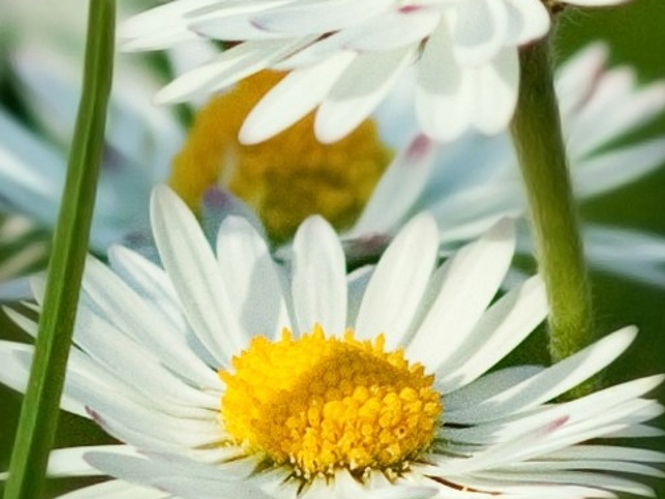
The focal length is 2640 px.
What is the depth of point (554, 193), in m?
0.09
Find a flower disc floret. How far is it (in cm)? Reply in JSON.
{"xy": [328, 405], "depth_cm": 9.2}
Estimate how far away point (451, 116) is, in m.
0.09
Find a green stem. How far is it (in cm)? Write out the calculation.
Position in the image: (551, 203)
Endpoints: (527, 47), (572, 352)
Size in the image = √((572 - 527)² + (352 - 47)²) = 308 px
Physical size ≈ 1.0 cm
Depth = focal length · physical size / size in the image = 2640 · 1.0 / 308 = 8.6 cm
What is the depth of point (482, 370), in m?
0.09
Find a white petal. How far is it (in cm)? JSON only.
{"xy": [194, 275], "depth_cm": 9.6}
